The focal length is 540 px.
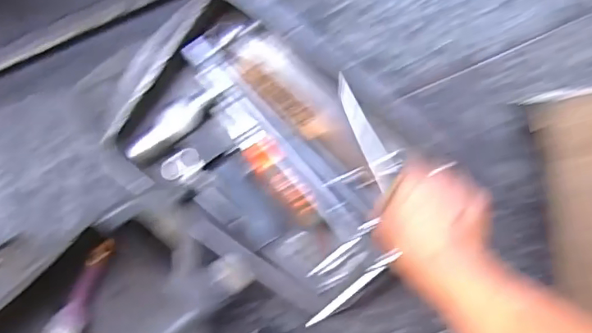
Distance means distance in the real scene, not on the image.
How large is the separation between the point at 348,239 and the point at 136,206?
240mm

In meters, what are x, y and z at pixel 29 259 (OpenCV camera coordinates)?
(-0.315, 0.110, 0.651)

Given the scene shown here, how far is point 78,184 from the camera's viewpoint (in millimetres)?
648

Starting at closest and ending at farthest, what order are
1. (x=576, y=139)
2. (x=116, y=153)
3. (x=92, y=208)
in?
1. (x=576, y=139)
2. (x=116, y=153)
3. (x=92, y=208)

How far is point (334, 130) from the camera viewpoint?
0.611m

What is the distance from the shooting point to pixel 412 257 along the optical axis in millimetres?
465

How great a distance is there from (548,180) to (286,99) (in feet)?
0.971

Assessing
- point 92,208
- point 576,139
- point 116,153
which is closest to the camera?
point 576,139

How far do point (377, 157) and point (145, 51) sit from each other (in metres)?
0.272

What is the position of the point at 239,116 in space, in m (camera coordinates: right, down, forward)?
(-0.065, -0.057, 0.618)

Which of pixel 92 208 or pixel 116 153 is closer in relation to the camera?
pixel 116 153

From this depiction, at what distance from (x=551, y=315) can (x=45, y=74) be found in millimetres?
577

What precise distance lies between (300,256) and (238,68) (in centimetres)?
23.7

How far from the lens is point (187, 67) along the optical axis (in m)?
0.617

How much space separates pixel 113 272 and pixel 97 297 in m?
0.036

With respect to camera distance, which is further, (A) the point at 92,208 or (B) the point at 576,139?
(A) the point at 92,208

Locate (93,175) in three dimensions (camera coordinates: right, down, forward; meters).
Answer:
(-0.241, 0.011, 0.651)

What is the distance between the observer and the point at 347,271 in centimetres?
64.0

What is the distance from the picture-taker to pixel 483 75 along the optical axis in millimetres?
628

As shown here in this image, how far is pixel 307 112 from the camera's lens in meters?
0.604

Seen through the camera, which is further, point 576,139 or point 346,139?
point 346,139

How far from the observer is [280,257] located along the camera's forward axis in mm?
651

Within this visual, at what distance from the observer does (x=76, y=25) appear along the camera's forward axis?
2.063 feet
